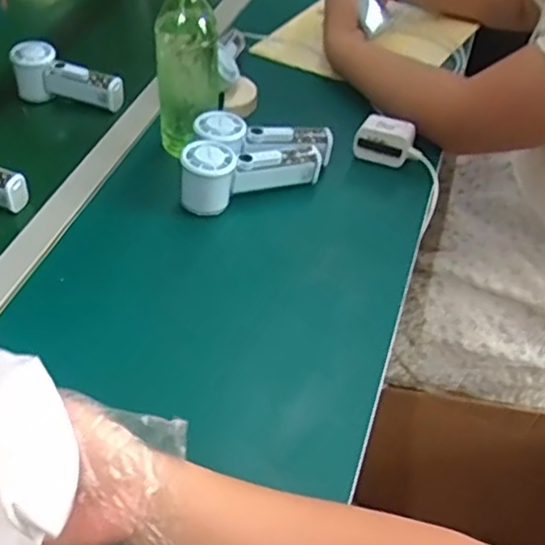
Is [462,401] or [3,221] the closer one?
[3,221]

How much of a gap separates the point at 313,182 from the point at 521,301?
0.308m

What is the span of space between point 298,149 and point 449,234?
13.35 inches

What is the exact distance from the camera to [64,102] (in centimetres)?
85.6

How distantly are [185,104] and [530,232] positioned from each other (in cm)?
48.0

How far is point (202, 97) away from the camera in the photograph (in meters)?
0.723

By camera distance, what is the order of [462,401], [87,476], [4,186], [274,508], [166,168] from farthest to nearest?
1. [462,401]
2. [166,168]
3. [4,186]
4. [274,508]
5. [87,476]

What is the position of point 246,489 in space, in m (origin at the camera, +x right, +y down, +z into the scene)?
(-0.016, 0.135, 0.396)

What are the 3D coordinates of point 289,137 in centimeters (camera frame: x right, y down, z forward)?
(1.6, -14.6, 73.3)

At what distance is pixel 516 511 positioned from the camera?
1.042m

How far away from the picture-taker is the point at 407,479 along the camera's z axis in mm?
1040

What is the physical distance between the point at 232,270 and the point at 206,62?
0.717 ft

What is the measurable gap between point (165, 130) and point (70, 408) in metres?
0.465

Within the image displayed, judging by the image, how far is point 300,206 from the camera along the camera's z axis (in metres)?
0.739

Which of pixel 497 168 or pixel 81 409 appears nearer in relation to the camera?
pixel 81 409

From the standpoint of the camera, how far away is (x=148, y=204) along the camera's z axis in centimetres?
71.0

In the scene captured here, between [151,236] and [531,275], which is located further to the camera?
[531,275]

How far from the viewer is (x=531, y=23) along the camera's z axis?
1071 millimetres

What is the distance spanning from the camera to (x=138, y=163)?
2.420ft

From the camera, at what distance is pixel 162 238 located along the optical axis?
0.705 metres

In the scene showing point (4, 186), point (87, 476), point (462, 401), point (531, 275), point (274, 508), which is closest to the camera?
point (87, 476)

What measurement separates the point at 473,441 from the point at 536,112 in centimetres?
48.8

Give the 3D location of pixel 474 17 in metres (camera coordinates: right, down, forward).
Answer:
(0.302, -0.384, 1.070)
